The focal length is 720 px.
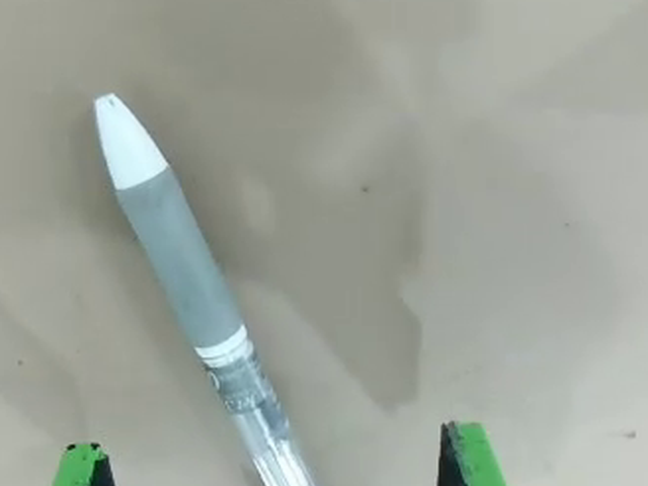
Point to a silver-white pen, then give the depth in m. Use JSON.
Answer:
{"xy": [220, 338], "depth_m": 0.139}

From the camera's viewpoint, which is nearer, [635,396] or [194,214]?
[194,214]

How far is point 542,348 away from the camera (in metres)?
0.160

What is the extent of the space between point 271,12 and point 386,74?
2.4cm

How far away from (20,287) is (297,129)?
6.4cm

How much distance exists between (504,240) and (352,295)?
0.113 ft

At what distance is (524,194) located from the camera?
0.146m

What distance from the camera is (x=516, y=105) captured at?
0.138 metres

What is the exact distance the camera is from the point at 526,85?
137 mm

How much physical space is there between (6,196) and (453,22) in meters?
0.092

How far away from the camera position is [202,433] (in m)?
0.155

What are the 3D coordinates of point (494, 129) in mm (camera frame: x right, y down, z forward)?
(34, -23, 140)

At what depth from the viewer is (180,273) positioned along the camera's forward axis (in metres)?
0.134

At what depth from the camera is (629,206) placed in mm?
150

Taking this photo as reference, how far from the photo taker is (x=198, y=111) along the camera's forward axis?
13.0cm

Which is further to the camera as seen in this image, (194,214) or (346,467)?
(346,467)

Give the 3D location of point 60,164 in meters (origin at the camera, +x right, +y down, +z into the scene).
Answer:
(-0.049, -0.015, 0.129)
